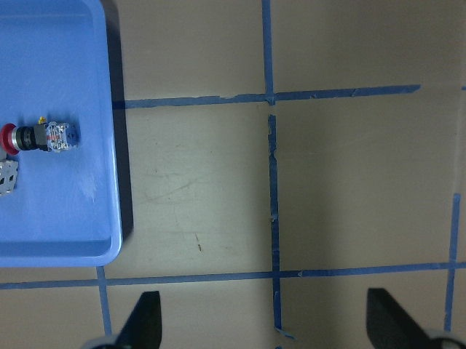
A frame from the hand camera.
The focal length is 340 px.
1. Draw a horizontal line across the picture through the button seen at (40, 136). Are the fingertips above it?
No.
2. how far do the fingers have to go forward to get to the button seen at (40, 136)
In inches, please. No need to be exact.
10 in.
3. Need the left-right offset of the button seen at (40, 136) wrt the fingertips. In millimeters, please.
Left: 245 mm.
